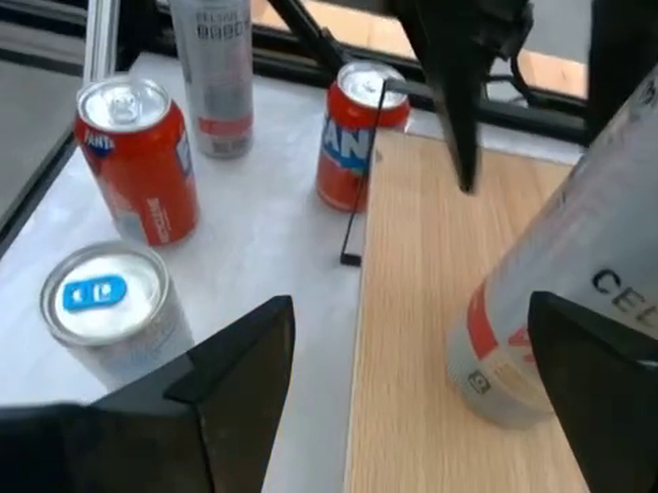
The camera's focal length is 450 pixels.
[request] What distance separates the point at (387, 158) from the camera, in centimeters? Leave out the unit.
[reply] 25.4
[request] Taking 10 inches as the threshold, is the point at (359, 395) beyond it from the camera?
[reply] No
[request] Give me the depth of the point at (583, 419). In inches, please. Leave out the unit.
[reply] 3.2
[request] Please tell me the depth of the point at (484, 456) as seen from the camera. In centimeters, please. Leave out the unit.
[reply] 16.9
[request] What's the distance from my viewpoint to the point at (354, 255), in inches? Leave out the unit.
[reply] 15.2
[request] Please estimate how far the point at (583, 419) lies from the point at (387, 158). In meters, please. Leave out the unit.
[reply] 0.193
